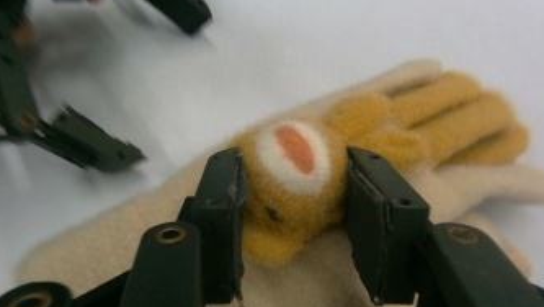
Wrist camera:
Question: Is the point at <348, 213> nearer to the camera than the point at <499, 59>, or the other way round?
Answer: the point at <348, 213>

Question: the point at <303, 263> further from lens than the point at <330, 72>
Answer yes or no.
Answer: no

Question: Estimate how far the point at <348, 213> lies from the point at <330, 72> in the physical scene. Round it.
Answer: roughly 0.12 m

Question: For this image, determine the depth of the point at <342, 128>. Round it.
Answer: roughly 0.13 m

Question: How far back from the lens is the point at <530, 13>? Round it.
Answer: roughly 0.22 m

